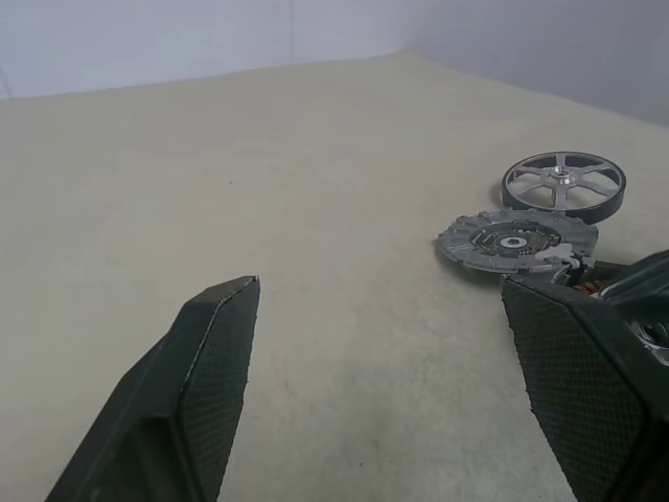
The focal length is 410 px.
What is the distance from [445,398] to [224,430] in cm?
11.4

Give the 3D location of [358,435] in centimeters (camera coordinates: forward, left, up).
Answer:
(15.0, -0.9, -6.7)

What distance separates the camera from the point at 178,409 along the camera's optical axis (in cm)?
5.8

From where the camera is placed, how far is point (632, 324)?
16.9cm

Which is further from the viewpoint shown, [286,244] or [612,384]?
[286,244]

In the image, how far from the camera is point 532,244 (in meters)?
0.225

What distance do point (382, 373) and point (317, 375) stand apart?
2.7cm

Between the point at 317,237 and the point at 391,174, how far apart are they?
0.365ft

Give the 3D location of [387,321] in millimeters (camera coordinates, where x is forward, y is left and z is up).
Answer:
(200, -26, -34)

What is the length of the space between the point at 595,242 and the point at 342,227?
0.144m

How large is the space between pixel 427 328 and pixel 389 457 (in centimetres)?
6.8

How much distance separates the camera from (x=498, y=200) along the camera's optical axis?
30.1cm

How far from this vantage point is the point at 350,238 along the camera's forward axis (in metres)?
0.257

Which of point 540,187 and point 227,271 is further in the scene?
point 540,187

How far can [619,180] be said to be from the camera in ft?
0.877

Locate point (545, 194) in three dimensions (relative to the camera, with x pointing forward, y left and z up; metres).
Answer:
(0.298, -0.153, 0.042)

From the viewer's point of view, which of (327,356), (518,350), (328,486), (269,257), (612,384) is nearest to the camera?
(612,384)

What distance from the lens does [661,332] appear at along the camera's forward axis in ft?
0.550

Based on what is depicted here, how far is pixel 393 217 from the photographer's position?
0.281 meters

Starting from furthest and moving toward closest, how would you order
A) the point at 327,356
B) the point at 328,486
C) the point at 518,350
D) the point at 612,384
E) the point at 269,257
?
the point at 269,257, the point at 327,356, the point at 328,486, the point at 518,350, the point at 612,384

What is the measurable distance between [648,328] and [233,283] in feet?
0.569

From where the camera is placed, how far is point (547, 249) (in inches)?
8.46
